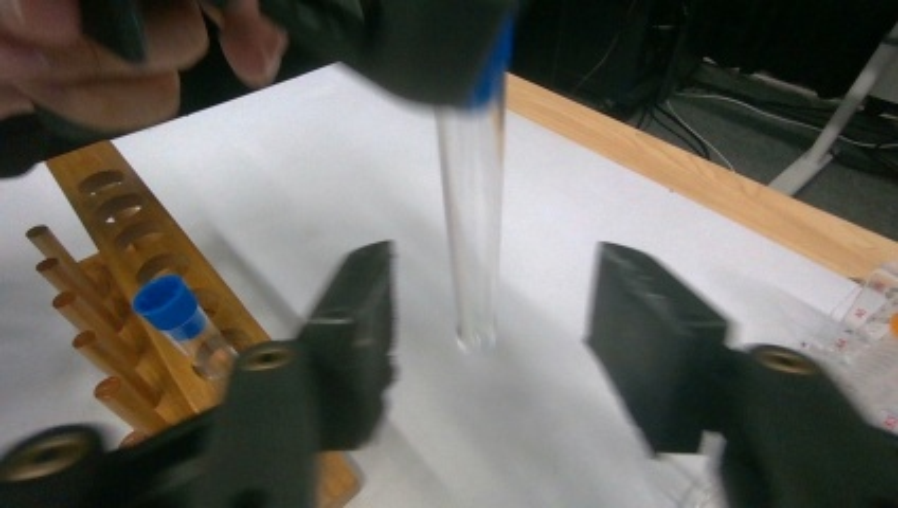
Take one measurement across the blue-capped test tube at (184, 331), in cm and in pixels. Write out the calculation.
Actual size ≈ 1.4 cm
Edge pixels: (173, 342), (204, 313)
Apparent size = sqrt((204 - 173)^2 + (342 - 313)^2) = 42 px
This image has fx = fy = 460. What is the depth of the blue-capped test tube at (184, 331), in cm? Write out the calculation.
Depth = focal length * actual size / apparent size = 460 * 1.4 / 42 = 15.3 cm
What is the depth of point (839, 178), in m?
1.432
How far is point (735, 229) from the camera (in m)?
0.347
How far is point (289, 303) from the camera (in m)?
0.301
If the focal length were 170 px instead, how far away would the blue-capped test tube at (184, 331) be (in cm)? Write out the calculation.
Depth = focal length * actual size / apparent size = 170 * 1.4 / 42 = 5.7 cm
